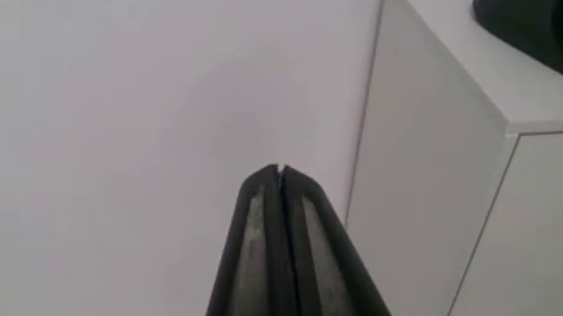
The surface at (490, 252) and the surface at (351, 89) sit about 30 cm from each other.
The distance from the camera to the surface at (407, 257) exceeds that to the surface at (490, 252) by 14 cm.
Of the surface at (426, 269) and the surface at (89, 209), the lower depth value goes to the surface at (426, 269).
